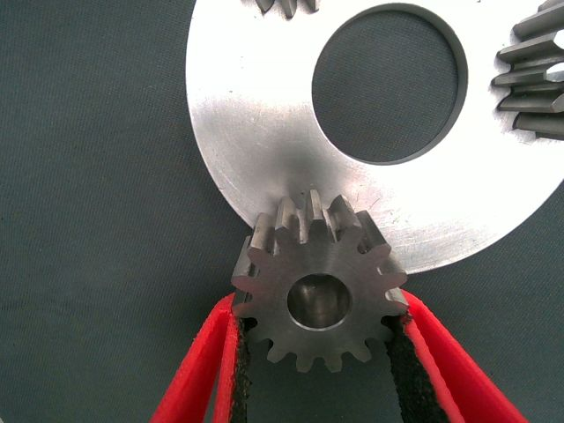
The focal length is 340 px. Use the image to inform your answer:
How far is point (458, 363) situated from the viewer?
68 mm

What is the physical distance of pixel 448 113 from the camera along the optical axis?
0.117 metres

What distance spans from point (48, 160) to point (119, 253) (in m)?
0.046

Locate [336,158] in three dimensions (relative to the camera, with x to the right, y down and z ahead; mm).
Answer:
(18, -21, 121)

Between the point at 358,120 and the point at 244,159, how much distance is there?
4.3 cm

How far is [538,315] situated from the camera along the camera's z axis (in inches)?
5.40

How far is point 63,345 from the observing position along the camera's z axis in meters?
0.163

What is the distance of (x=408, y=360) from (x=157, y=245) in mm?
107

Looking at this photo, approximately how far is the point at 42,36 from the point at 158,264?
9.5cm

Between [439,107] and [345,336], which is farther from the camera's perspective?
[439,107]

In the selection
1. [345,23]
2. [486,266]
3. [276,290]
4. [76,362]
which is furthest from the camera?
[76,362]

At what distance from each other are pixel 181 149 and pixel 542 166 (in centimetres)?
12.8

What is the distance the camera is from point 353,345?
0.084 m

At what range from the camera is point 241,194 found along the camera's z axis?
127mm

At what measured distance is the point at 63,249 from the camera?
0.147 metres

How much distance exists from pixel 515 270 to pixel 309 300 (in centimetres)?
9.4

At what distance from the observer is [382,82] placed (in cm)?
11.6

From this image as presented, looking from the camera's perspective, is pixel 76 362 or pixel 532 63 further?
pixel 76 362

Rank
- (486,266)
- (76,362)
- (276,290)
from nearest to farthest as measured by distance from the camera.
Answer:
(276,290)
(486,266)
(76,362)

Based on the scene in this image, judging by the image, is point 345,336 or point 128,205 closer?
point 345,336

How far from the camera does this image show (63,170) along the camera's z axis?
5.36 inches

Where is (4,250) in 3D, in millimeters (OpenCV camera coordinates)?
(-125, 15, 150)

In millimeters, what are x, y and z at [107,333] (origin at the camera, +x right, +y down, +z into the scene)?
(-83, 55, 158)
